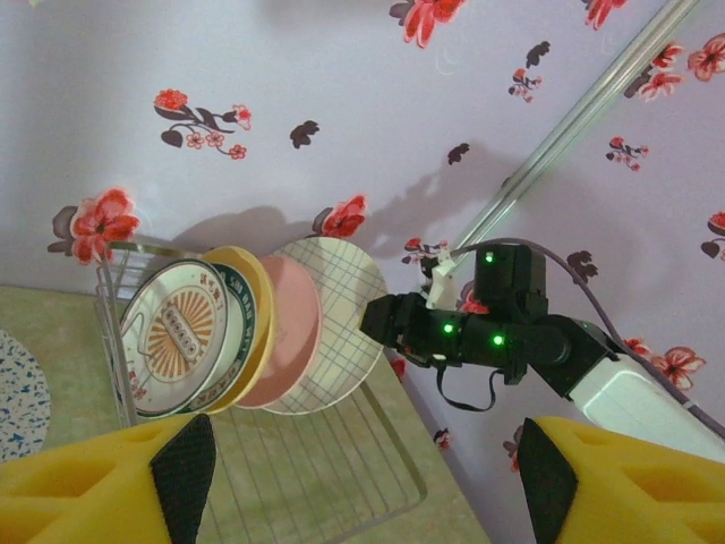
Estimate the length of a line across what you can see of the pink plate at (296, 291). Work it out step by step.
True span ≈ 17.5 cm
Edges: (273, 401), (296, 261)
Apparent span = √((296 - 273)² + (401 - 261)²) = 142 px
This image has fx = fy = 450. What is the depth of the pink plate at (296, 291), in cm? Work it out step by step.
Distance = focal length · true span / apparent span = 450 · 17.5 / 142 = 55.5 cm
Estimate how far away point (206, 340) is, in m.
0.479
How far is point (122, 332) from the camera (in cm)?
53.5
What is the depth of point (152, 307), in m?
0.537
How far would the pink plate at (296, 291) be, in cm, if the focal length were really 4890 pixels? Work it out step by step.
Distance = focal length · true span / apparent span = 4890 · 17.5 / 142 = 602.6 cm
